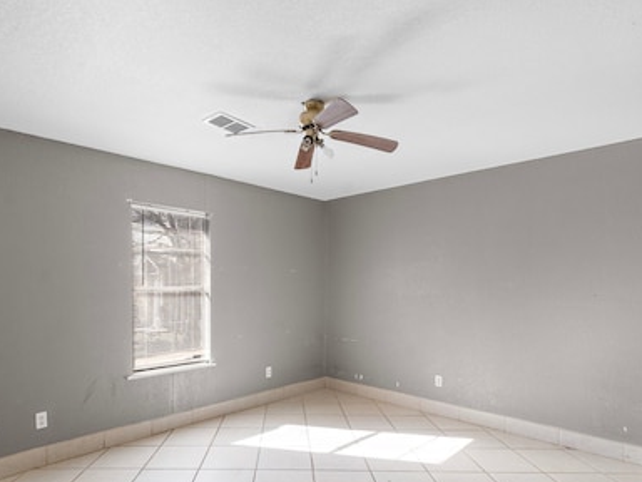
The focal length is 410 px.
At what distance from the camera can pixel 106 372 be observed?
3231mm

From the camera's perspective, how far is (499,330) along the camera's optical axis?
4.01 metres

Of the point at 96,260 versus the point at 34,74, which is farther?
the point at 96,260

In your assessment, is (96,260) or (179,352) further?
(179,352)

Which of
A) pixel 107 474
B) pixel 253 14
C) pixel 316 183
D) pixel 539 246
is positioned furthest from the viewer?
pixel 316 183

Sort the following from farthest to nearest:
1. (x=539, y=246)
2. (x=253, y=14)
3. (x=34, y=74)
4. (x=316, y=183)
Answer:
(x=316, y=183), (x=539, y=246), (x=34, y=74), (x=253, y=14)

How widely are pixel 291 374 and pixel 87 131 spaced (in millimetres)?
3372

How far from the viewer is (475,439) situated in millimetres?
3652

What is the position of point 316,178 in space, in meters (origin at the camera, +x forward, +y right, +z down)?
(4.45, -0.08, -0.64)

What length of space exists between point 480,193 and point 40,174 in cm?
387

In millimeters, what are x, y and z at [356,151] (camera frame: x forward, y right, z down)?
(3619, 277, -735)

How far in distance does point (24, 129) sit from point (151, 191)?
108 cm

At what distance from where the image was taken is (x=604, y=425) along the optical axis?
3.41 meters

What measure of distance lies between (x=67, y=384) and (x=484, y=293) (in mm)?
3775

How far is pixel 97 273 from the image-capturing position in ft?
10.7

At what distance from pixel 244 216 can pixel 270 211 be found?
0.37 metres

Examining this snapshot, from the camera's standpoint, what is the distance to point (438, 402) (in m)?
4.31

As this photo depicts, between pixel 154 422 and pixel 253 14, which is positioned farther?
pixel 154 422

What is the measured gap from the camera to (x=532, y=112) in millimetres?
2948

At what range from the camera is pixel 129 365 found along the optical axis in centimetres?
339

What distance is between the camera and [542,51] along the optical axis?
2.20 metres

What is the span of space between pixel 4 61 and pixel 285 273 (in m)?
3.37

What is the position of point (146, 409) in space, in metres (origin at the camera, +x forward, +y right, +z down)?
(3.47, -1.58, 1.52)
